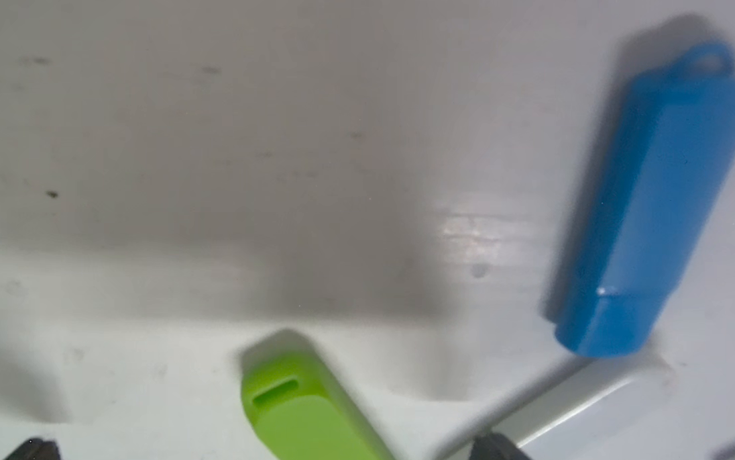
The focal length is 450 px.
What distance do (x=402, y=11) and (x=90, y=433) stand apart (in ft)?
0.345

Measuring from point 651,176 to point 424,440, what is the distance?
0.074 metres

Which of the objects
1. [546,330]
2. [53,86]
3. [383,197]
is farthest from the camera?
[546,330]

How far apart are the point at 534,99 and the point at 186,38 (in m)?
0.054

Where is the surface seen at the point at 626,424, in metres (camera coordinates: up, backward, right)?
(-0.040, -0.117, 0.055)

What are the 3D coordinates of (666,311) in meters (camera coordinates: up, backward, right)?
(-0.015, -0.110, 0.060)

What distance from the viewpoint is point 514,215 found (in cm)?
8.9

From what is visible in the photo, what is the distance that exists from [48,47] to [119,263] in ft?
0.120

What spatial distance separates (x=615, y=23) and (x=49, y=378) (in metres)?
0.118

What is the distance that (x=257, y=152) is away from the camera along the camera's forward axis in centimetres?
7.1

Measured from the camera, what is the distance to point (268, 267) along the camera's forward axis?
83mm

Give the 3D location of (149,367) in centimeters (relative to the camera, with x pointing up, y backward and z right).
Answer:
(-2.7, -9.0, -4.6)

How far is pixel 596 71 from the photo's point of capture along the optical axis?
7.7 cm

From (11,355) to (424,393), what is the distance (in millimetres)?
90

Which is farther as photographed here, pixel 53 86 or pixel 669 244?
pixel 669 244

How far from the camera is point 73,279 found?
0.247ft

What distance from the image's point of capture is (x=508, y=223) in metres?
0.090

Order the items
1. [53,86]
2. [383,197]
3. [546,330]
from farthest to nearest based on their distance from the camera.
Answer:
[546,330] > [383,197] > [53,86]

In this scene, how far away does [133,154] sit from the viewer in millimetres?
66

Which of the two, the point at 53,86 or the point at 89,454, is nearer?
the point at 53,86

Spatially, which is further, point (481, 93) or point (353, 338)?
point (353, 338)

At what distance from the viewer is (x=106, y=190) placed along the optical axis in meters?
0.068

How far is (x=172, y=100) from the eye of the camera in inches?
2.50
